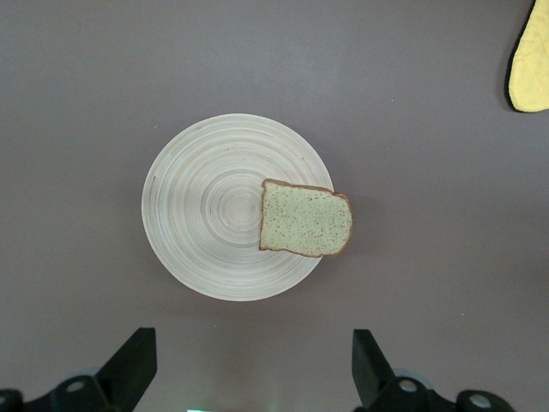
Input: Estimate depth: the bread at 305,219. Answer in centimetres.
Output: 51.1cm.
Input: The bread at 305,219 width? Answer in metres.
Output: 0.140m.
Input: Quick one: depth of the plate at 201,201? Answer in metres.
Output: 0.532m.
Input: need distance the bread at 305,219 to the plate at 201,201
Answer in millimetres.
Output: 169mm.
